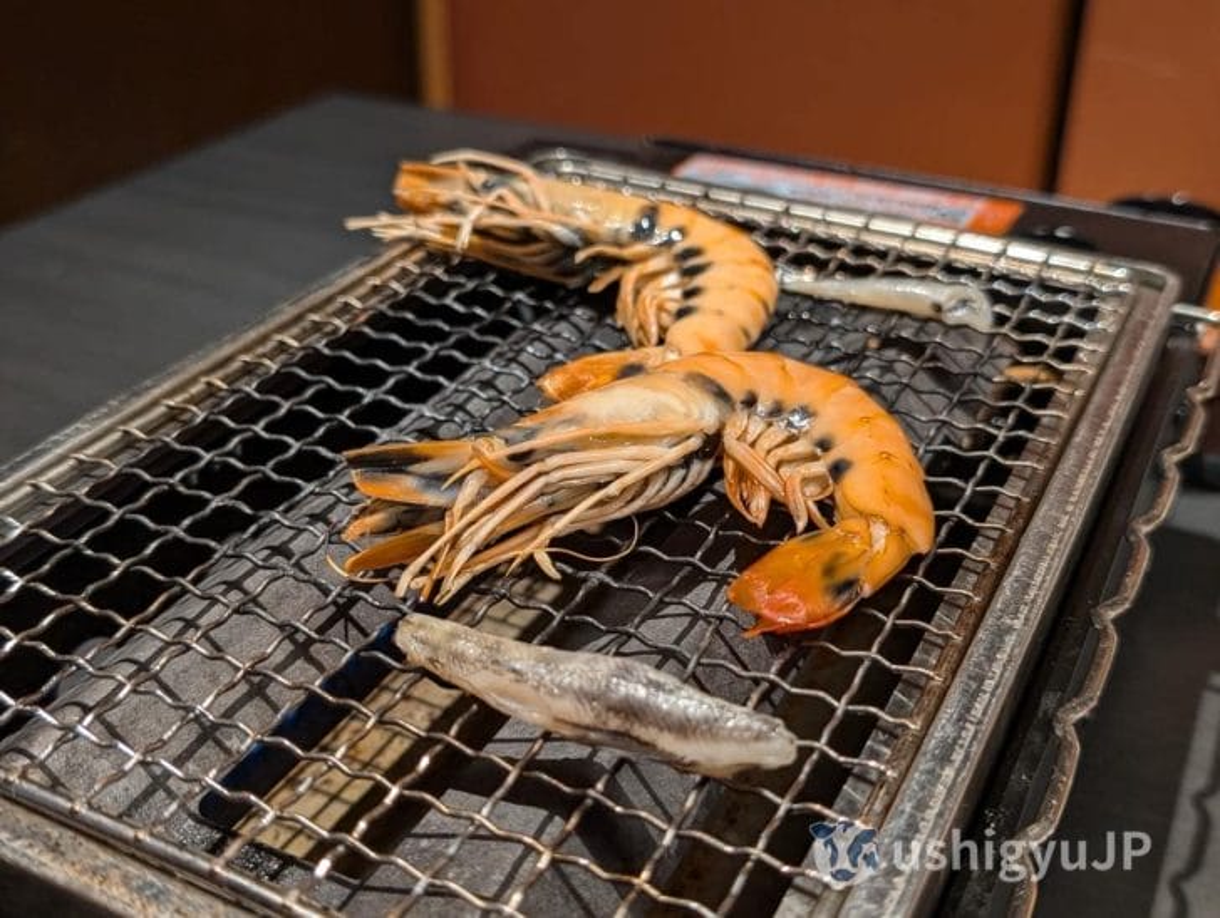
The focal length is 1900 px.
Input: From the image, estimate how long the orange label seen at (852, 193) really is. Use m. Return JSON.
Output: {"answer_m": 0.098}
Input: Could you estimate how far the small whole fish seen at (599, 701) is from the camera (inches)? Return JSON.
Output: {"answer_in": 13.7}
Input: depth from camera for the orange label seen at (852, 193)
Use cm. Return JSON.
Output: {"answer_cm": 54.1}
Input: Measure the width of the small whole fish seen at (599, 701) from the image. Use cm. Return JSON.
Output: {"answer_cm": 1.6}
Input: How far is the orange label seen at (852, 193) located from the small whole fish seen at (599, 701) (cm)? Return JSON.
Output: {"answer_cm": 23.8}
